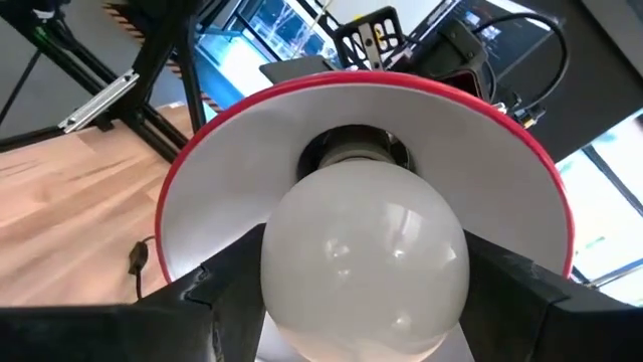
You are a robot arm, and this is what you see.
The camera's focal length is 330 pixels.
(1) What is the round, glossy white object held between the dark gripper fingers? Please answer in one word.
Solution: Lightbulb
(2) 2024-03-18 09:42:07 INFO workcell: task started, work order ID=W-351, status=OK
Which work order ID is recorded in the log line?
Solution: The recorded work order ID is W-351.
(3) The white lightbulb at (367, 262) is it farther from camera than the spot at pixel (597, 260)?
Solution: nope
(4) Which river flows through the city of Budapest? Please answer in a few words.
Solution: The Danube River
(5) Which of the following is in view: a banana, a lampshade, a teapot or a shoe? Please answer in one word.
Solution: Lampshade
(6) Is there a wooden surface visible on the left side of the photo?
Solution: Yes, a light wooden surface is visible on the left side.
